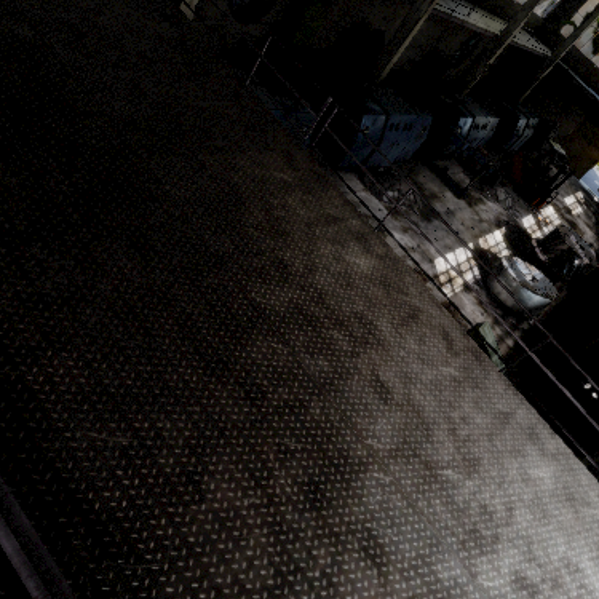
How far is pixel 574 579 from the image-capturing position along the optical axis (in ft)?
13.7

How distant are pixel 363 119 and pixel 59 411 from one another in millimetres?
14771

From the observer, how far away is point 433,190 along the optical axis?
20282 millimetres

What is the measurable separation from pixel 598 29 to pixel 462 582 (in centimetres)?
4285

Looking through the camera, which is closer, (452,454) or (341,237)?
(452,454)

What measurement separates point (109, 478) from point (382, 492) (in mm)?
1958

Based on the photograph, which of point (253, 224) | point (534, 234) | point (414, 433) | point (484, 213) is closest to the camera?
point (414, 433)

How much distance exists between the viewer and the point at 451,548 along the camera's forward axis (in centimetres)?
364

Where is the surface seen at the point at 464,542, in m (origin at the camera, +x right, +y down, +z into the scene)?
(1.23, 1.84, 3.75)

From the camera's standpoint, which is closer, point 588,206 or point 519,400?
point 519,400

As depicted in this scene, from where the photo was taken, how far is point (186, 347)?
3.49m

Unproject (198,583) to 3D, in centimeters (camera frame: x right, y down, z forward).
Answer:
(-53, 149, 252)

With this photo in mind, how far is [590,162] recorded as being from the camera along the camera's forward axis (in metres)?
36.2

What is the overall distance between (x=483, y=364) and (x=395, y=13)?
21.6 m

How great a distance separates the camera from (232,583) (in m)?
2.61

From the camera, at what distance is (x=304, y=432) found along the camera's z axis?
3.59 metres

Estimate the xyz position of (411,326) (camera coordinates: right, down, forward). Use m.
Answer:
(1.12, 0.30, 5.27)

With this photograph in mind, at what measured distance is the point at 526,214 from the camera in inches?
985

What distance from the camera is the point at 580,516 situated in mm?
4780

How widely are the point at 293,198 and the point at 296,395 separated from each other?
100 inches

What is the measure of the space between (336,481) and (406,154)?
59.8 feet

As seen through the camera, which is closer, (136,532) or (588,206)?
(136,532)

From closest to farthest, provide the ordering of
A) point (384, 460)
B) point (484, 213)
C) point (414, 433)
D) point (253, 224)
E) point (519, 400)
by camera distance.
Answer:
point (384, 460), point (414, 433), point (253, 224), point (519, 400), point (484, 213)
